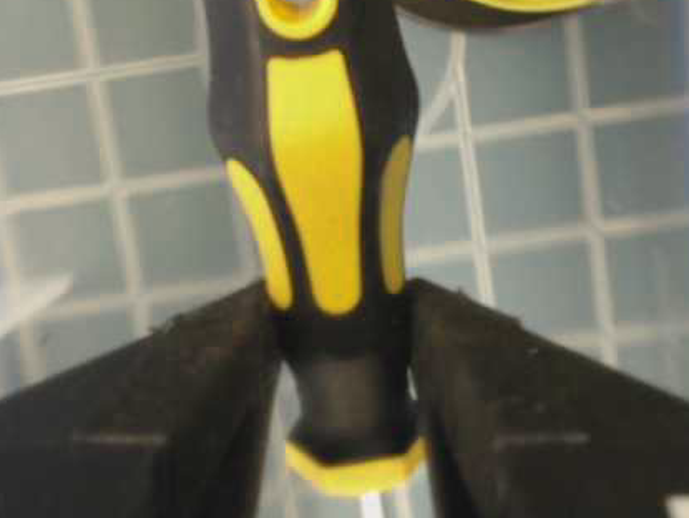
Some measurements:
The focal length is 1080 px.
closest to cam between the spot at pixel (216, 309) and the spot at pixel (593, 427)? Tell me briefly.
The spot at pixel (593, 427).
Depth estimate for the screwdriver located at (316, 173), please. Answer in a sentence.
The camera is 0.121 metres from the screwdriver located at (316, 173).
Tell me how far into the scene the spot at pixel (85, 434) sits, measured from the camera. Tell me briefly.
Around 0.091 metres.
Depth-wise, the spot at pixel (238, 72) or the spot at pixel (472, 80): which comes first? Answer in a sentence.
The spot at pixel (238, 72) is nearer.
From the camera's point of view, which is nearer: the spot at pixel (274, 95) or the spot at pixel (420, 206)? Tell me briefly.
Going with the spot at pixel (274, 95).
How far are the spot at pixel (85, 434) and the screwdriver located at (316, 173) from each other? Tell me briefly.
Straight line: 0.043 metres.
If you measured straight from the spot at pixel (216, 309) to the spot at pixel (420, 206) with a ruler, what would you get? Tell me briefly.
Close to 0.100 metres.
